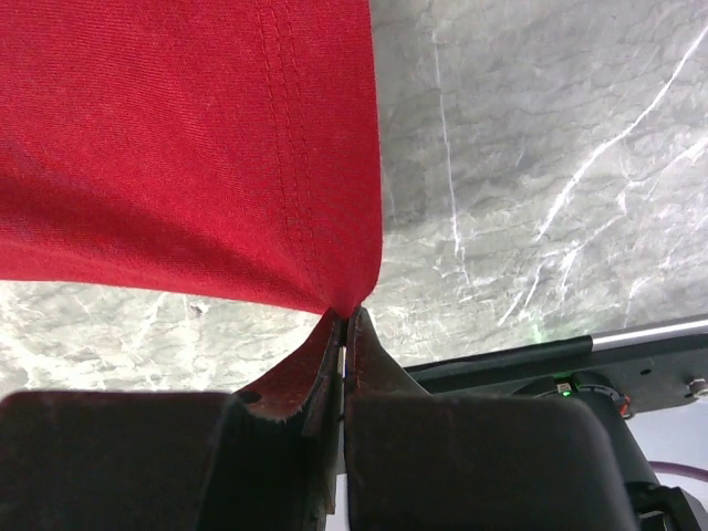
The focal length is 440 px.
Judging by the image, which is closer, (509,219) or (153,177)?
(153,177)

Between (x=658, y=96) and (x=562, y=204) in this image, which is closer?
(x=658, y=96)

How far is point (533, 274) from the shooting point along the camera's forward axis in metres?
0.20

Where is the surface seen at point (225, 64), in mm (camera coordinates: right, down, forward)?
(-39, -56, 123)

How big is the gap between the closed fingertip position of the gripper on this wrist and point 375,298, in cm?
5.2

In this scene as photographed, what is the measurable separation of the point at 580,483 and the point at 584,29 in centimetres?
13.9

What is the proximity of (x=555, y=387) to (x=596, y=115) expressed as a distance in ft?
0.50

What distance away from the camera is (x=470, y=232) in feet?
0.58

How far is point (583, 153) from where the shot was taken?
0.16m

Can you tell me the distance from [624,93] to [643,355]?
16.3cm

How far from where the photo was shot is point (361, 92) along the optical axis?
0.428 ft

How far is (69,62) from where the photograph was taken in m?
0.12

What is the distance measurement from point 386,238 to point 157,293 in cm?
10.0

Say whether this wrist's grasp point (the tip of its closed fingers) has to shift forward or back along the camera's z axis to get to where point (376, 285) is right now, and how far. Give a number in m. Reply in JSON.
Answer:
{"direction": "forward", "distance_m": 0.045}

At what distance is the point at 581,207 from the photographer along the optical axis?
17.5 centimetres

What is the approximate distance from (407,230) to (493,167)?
4.0 centimetres

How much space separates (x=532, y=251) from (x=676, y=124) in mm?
69

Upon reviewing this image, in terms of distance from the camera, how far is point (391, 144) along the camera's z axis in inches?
5.81

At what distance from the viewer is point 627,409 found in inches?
11.18

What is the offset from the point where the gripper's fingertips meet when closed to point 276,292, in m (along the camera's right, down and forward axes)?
(-0.030, -0.007, 0.027)

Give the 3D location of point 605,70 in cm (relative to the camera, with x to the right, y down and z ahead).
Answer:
(7.7, -6.1, 13.7)

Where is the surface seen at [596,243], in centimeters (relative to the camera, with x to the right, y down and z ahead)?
(10.3, -0.9, 19.0)

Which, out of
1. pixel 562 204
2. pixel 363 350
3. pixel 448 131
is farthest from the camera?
pixel 562 204

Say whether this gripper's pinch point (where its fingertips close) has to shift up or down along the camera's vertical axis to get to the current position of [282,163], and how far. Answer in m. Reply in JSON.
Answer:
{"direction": "up", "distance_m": 0.051}

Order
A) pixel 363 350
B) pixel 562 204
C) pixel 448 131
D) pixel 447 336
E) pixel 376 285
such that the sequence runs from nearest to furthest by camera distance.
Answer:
pixel 363 350 → pixel 448 131 → pixel 562 204 → pixel 376 285 → pixel 447 336

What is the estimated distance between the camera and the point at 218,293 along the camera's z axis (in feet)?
0.58

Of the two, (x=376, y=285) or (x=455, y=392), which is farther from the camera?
(x=455, y=392)
